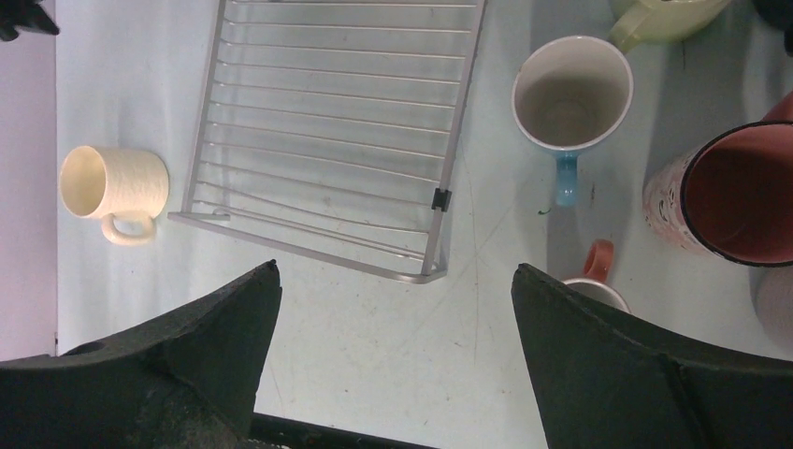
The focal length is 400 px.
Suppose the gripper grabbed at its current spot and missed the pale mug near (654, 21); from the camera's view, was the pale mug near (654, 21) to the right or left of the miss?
Right.

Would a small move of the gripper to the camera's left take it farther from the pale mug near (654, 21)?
Yes.

